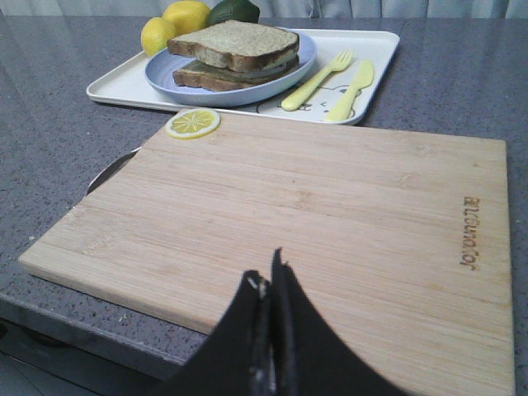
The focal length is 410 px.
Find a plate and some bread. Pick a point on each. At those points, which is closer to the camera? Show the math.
Plate: pixel (160, 68), depth ~ 55.3 cm
Bread: pixel (237, 45), depth ~ 47.5 cm
Depths: 47.5 < 55.3
Closer to the camera: bread
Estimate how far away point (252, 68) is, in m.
0.46
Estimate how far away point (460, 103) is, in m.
0.44
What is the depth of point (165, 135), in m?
0.43
